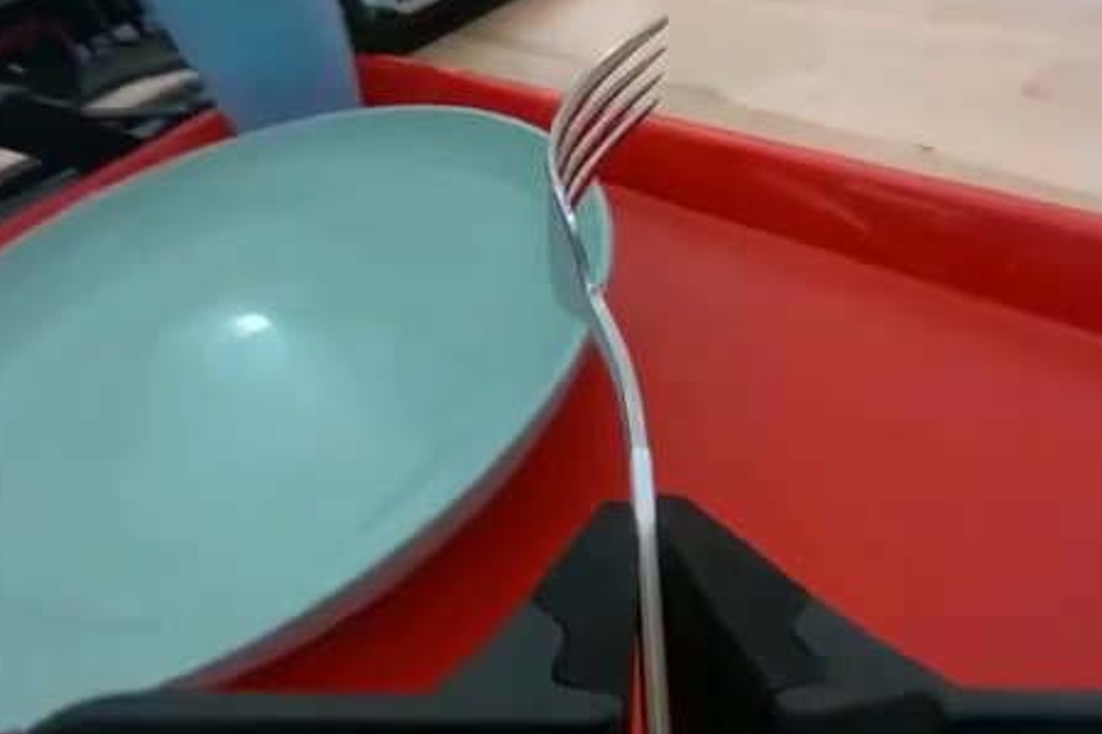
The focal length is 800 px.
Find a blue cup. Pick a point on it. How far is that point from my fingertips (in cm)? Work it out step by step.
Where the fingertips would meet: pixel (632, 531), depth ≈ 10.9 cm
Blue cup: pixel (233, 23), depth ≈ 31.4 cm
Forward = object depth - fingertip depth = 31.4 - 10.9 = 20.5 cm
Right of the fingertips ≈ -13.8 cm
Down from the fingertips ≈ -16.6 cm
Total distance = √(forward² + right² + down²) = √(20.5² + (-13.8)² + (-16.6)²) = 29.8 cm
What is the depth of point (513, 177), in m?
0.260
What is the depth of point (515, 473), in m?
0.203
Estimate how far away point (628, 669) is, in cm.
6.6
